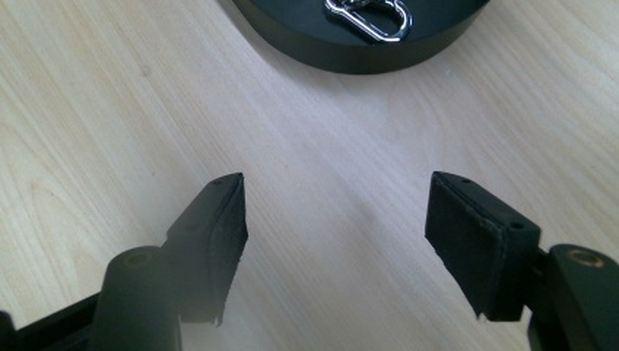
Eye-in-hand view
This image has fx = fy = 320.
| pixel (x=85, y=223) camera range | 16cm |
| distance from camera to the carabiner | 17cm |
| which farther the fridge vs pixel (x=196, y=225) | Not found |
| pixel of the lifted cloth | Not in frame |
